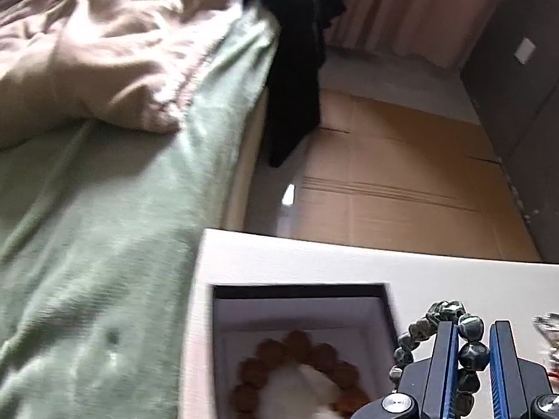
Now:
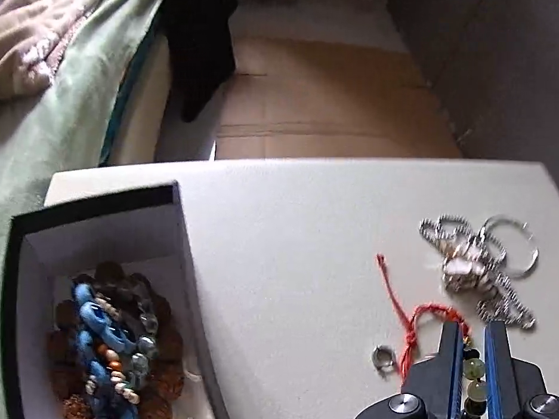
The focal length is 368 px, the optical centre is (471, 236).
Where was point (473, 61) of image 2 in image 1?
[545, 144]
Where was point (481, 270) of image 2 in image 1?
out of view
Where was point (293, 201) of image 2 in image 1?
[440, 292]
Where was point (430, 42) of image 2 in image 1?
[503, 118]
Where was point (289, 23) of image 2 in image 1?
[369, 82]
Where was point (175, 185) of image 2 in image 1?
[380, 283]
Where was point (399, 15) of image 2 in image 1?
[472, 86]
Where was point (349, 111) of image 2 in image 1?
[426, 179]
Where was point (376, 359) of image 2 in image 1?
out of view
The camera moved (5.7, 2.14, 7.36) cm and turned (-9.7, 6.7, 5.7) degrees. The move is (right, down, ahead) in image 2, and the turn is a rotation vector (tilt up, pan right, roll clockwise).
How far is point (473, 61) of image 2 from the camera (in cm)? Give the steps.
Match in image 1: (545, 144)
Lens distortion: too large to triangulate
Estimated depth: about 98.0 cm
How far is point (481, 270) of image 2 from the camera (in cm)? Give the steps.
Match in image 1: out of view, so can't triangulate
Estimated depth: about 24.2 cm
